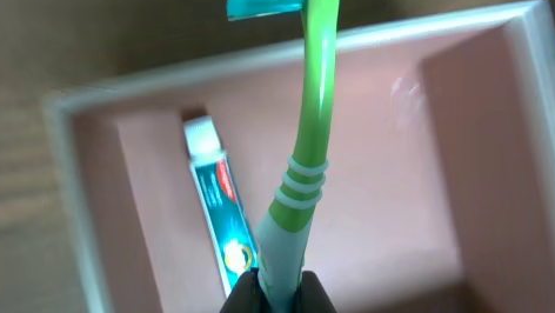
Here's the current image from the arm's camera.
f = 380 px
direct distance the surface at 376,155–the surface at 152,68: 0.142 m
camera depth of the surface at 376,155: 0.236 m
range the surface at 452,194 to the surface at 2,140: 0.258 m
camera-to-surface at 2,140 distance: 0.198 m
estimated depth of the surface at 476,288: 0.236 m
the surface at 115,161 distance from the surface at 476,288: 0.224 m
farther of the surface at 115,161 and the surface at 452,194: the surface at 452,194
